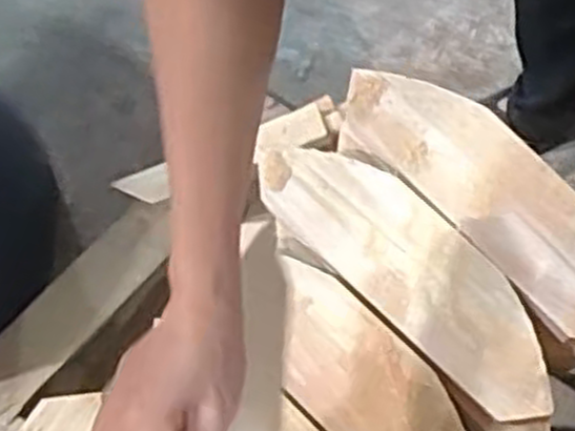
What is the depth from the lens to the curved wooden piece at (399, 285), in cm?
70.6
